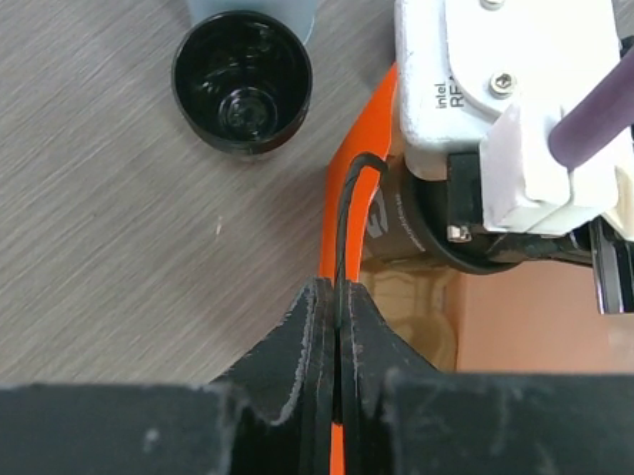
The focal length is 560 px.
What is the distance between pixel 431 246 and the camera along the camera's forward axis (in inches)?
10.53

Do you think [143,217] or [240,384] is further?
[143,217]

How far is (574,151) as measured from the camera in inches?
3.35

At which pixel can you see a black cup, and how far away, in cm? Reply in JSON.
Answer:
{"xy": [240, 80], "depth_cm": 43.2}

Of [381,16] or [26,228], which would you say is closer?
[26,228]

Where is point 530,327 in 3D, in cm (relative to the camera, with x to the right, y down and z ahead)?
(18.4, 7.7, 47.6)

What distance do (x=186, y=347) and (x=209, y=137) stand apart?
0.610 ft

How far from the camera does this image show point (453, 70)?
11.0 centimetres

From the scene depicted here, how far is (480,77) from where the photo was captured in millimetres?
109

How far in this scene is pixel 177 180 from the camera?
471 mm

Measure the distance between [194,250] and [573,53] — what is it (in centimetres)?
39.4

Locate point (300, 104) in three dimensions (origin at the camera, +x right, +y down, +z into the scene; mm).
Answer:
(-11, -90, 379)

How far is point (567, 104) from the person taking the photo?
0.092 metres

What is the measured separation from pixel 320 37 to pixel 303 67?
14.0cm

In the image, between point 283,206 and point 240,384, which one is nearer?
point 240,384

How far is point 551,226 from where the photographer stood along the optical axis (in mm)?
98

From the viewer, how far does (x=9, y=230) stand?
0.459 meters
